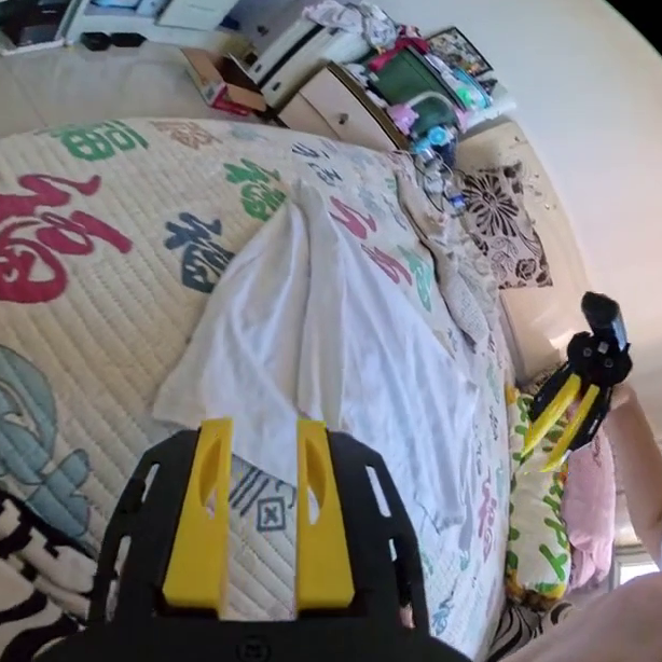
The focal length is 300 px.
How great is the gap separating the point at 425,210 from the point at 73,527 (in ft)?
3.456

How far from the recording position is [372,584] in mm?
53

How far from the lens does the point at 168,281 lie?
0.713ft

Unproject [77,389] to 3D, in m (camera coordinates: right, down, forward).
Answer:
(-0.152, 0.027, 0.138)

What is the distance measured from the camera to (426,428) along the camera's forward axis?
0.444 metres

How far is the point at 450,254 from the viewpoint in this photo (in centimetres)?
86.2

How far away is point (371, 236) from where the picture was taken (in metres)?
0.577

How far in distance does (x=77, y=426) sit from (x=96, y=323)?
7.0 centimetres

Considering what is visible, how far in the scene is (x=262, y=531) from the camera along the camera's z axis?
0.197 m

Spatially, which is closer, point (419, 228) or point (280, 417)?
point (280, 417)

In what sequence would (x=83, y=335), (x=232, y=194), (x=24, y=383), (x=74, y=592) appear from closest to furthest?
(x=74, y=592), (x=24, y=383), (x=83, y=335), (x=232, y=194)

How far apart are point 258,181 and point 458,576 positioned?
0.760m

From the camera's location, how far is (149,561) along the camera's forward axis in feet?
0.152

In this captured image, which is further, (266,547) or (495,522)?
(495,522)

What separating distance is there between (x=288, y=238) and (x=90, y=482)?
12.01 inches

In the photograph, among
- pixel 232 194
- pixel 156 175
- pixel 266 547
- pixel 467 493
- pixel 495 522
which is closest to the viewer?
pixel 266 547

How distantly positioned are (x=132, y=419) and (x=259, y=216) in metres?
0.269

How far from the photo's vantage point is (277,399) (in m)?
0.239

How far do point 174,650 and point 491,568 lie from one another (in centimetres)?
100.3

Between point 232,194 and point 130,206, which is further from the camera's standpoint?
point 232,194

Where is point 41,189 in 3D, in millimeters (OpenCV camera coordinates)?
(-207, -131, 155)

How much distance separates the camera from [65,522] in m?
0.102

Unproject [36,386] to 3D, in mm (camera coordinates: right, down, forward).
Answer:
(-171, 21, 120)
